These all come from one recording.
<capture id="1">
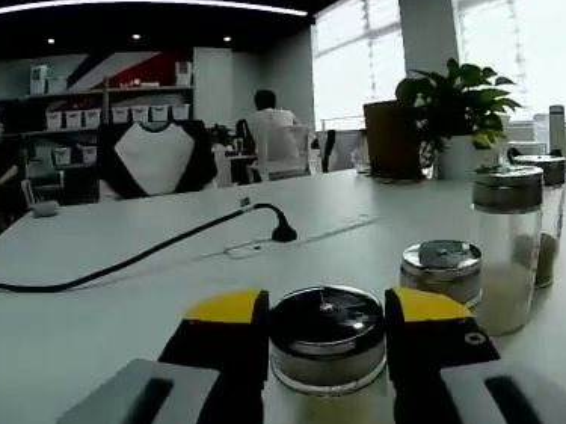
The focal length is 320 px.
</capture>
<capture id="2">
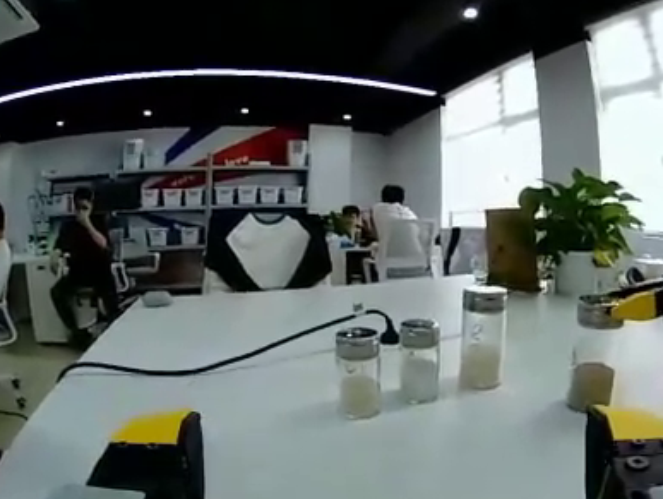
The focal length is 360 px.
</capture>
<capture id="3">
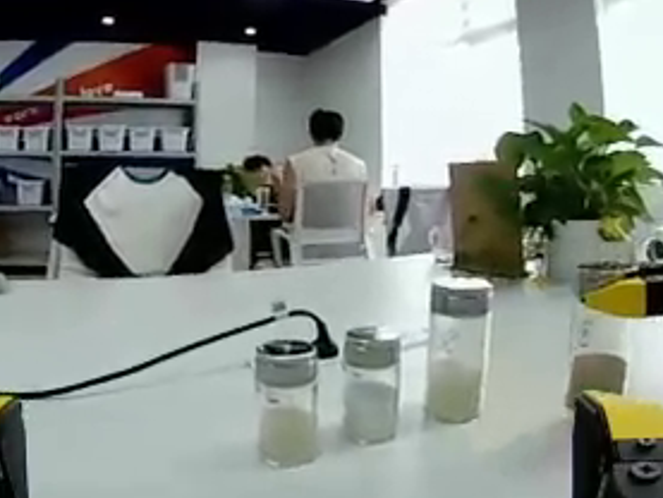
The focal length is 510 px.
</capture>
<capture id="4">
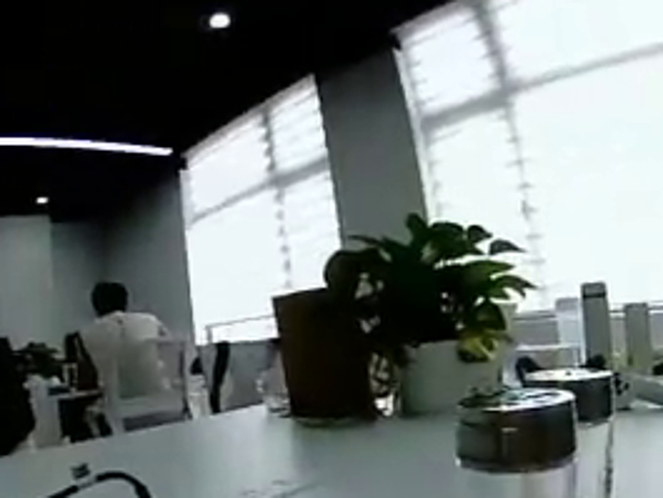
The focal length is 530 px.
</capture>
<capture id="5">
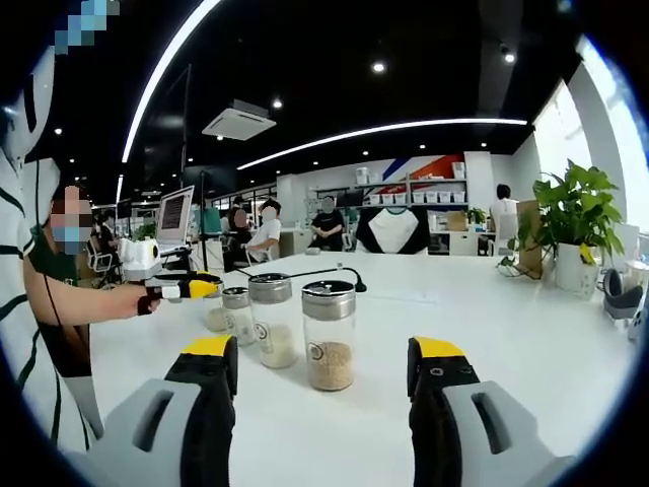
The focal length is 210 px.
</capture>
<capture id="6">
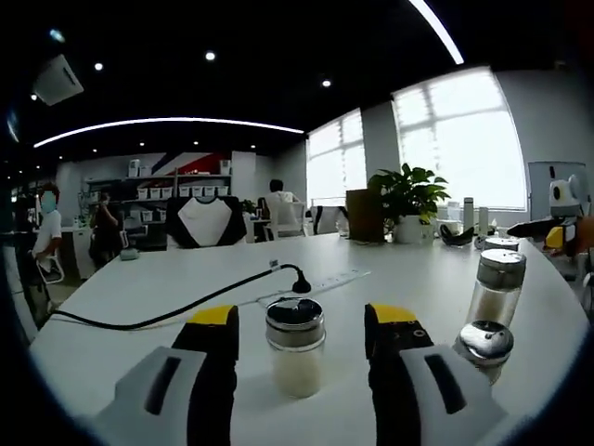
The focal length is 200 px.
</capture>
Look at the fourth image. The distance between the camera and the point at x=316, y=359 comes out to 101.1 cm.
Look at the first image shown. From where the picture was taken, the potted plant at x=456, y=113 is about 78.1 cm away.
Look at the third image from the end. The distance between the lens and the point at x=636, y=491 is 37.3 cm.
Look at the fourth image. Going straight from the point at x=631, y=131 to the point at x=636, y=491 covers 226.0 cm.
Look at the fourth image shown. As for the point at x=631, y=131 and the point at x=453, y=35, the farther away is the point at x=453, y=35.
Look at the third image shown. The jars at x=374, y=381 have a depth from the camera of 37.7 cm.
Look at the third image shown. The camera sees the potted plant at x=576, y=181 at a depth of 91.4 cm.
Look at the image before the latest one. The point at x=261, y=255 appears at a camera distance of 251.6 cm.
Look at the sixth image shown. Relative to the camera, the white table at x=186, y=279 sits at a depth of 40.2 cm.
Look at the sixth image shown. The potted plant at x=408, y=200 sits 77.0 cm from the camera.
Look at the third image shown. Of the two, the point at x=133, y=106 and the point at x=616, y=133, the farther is the point at x=133, y=106.
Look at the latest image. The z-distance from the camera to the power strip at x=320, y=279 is 43.4 cm.
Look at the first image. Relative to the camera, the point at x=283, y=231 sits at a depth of 46.7 cm.
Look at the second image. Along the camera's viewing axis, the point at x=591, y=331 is 28.2 cm out.
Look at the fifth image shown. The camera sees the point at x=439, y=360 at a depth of 7.5 cm.
